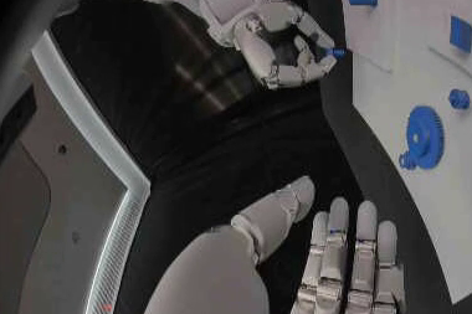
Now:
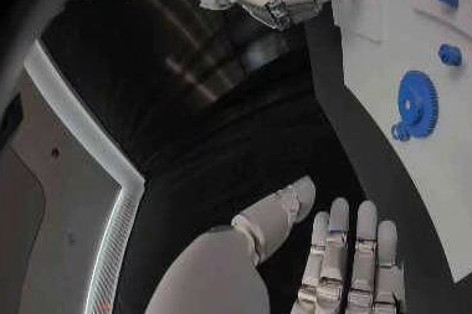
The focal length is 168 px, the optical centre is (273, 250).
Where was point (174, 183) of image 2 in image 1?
[180, 188]
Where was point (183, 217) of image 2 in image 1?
[188, 223]
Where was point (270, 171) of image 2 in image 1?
[276, 184]
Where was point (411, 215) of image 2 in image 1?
[414, 238]
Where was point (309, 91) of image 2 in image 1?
[316, 105]
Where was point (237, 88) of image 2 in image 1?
[246, 99]
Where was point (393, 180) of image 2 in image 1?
[397, 203]
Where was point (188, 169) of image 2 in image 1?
[194, 175]
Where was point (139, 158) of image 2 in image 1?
[146, 160]
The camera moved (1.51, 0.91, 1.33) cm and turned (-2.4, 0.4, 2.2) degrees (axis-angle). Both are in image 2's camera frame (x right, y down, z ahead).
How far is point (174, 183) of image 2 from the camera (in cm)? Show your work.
Match in image 1: (180, 188)
Lens distortion: too large to triangulate
Depth ≈ 112.8 cm
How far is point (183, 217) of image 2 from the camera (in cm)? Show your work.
Match in image 1: (188, 223)
Lens distortion: too large to triangulate
Depth ≈ 93.9 cm
